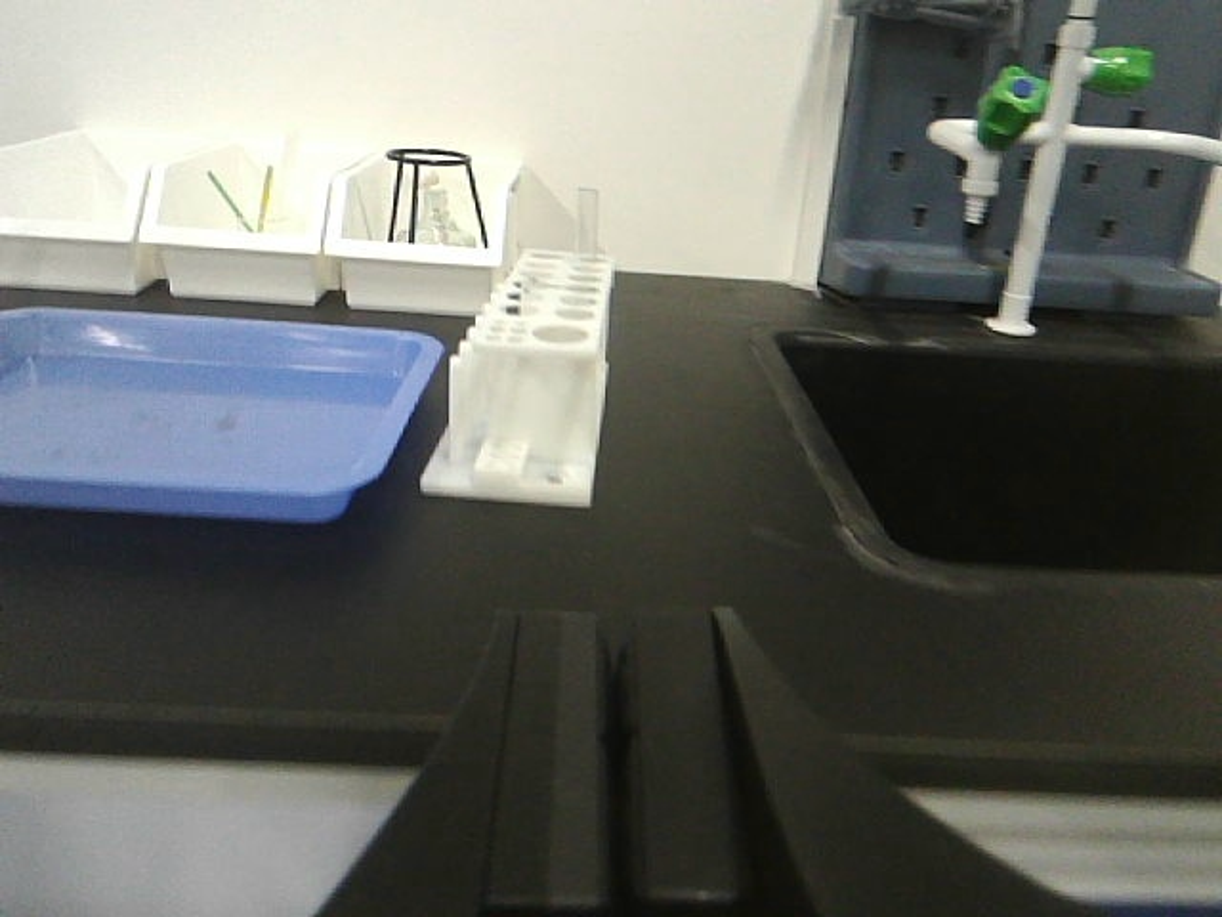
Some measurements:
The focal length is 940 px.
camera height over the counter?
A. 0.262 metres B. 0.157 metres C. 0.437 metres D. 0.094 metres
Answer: A
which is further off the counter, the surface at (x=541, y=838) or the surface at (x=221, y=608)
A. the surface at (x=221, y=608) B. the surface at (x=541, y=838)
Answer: B
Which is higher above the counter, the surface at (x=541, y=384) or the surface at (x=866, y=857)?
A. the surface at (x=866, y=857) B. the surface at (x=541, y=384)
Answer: A
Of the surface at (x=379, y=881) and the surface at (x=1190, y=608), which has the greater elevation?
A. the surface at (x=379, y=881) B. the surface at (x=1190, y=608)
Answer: A
